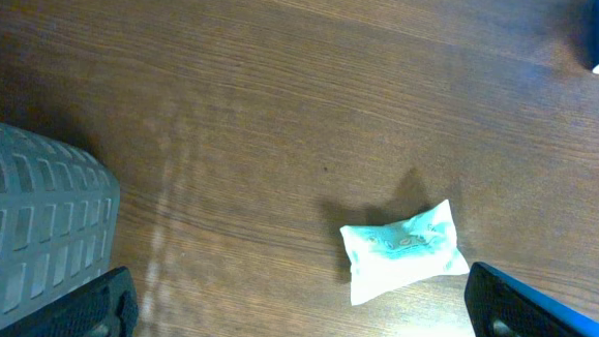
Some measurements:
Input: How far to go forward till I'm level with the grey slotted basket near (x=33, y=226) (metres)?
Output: Approx. 0.105 m.
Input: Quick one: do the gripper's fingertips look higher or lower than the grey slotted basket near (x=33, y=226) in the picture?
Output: In the picture, the gripper's fingertips appear lower than the grey slotted basket near (x=33, y=226).
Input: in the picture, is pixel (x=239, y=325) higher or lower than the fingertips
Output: Pixel (x=239, y=325) is lower in the picture.
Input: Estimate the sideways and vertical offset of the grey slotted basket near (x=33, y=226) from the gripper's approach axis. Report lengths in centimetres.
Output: Move the gripper 17.4 cm to the left and 5.9 cm down.
